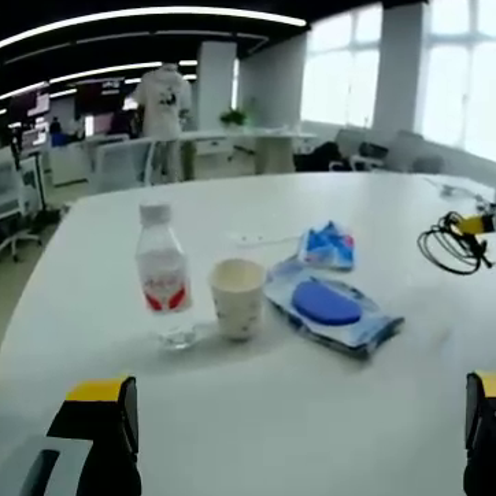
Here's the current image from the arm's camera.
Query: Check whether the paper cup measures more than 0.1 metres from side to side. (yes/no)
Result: No
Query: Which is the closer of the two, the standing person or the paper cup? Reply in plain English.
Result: Out of the standing person and the paper cup, closest to the camera is the paper cup.
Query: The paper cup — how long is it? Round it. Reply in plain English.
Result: End to end, the paper cup spans about 0.1 metres.
